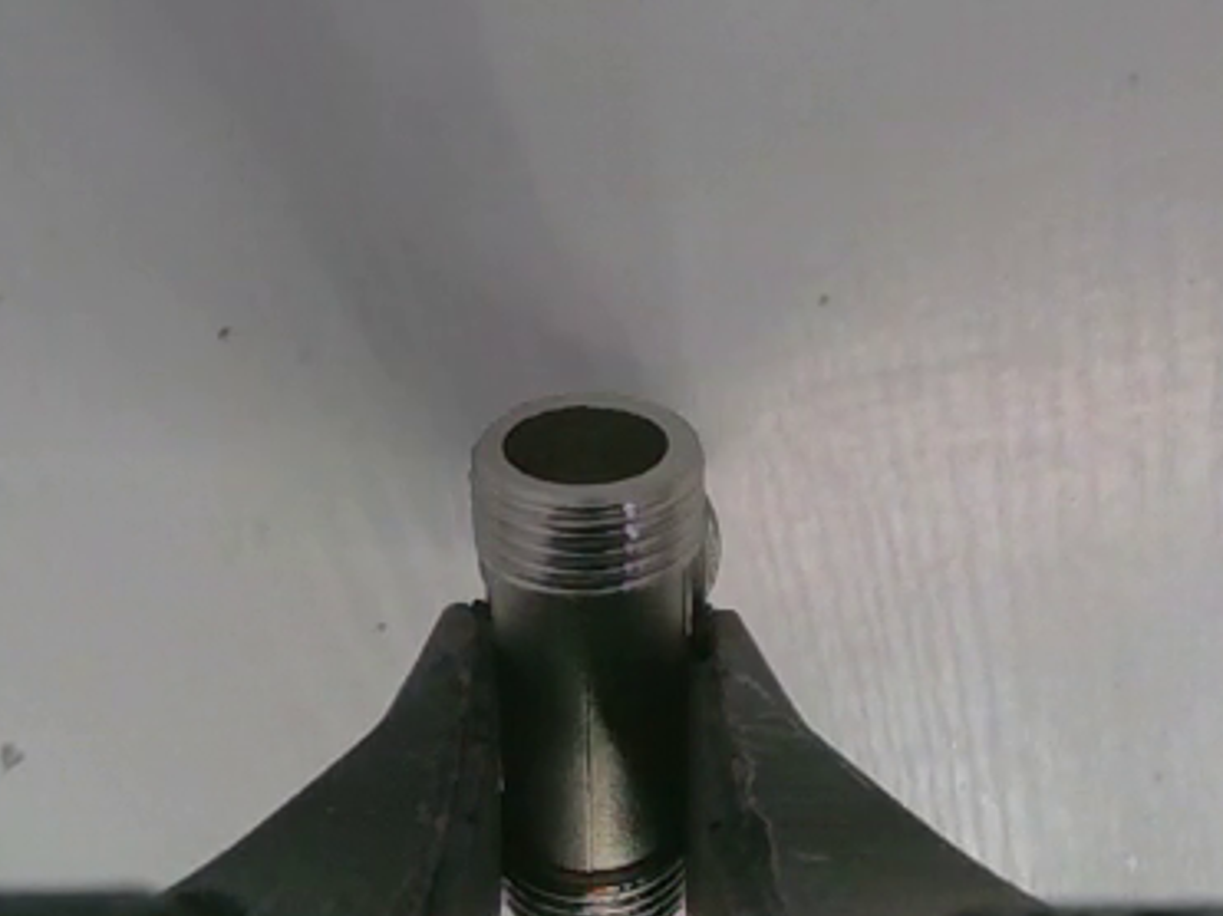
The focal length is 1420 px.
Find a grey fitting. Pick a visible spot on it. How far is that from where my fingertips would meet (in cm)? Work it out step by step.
Where the fingertips would meet: at (605, 639), depth: about 14.9 cm
Grey fitting: at (588, 505), depth: about 11.2 cm
Ahead = object depth - fingertip depth = 11.2 - 14.9 = -3.7 cm
Right of the fingertips: about -0.1 cm
Down from the fingertips: about -1.5 cm
Total distance = sqrt(ahead^2 + right^2 + down^2) = sqrt((-3.7)^2 + (-0.1)^2 + (-1.5)^2) = 4.0 cm
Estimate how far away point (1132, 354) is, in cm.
15.3
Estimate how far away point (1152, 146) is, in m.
0.141
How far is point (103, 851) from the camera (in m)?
0.202
